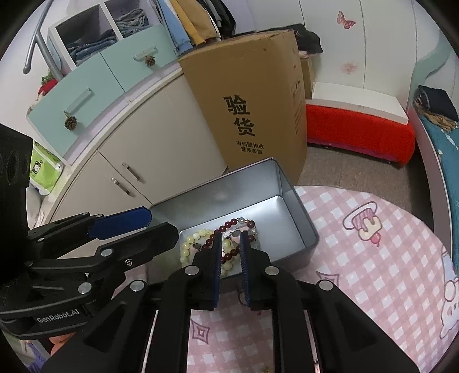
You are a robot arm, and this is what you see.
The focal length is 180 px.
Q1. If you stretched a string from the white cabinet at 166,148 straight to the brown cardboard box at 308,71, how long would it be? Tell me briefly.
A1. ~83.0 cm

